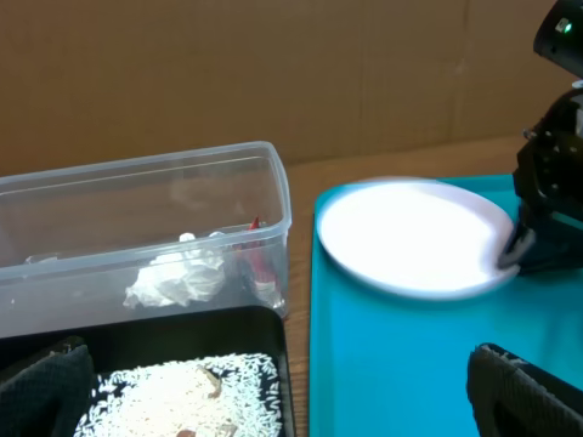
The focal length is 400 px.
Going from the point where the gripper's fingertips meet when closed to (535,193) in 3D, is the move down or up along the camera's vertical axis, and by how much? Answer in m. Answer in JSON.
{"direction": "up", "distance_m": 0.051}

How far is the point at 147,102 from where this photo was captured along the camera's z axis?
1.813 feet

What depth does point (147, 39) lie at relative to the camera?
20.09 inches

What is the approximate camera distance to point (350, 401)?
261 millimetres

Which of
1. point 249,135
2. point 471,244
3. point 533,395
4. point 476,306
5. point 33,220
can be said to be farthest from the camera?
point 249,135

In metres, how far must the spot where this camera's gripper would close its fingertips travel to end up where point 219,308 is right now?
0.195

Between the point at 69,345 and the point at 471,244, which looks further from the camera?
the point at 471,244

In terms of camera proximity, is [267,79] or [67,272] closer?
[67,272]

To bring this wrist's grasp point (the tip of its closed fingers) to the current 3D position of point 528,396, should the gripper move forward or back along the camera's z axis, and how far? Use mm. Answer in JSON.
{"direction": "back", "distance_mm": 21}

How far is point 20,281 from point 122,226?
0.184 meters

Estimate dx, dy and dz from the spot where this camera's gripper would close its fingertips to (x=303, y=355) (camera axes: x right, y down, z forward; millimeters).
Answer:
(12, 69, 202)

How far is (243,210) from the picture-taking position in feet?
1.486

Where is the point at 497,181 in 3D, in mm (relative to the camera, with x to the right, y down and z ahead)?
(250, -45, 483)

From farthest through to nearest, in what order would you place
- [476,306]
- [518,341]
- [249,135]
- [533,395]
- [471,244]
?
1. [249,135]
2. [471,244]
3. [476,306]
4. [518,341]
5. [533,395]

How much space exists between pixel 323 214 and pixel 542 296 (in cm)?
20.7

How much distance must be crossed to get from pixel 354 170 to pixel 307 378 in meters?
0.351

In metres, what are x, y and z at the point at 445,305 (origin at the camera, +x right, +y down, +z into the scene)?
(0.127, 0.072, 0.327)

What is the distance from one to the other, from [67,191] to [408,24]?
1.556ft

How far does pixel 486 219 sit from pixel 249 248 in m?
0.264

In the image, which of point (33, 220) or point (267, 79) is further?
point (267, 79)

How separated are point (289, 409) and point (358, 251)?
0.196m

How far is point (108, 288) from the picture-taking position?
0.278 m

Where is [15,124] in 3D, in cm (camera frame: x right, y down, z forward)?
(-39.8, -13.6, 55.3)

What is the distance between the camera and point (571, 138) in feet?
0.992

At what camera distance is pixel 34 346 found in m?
0.276

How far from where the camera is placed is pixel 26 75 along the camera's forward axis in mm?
520

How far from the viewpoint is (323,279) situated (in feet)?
1.187
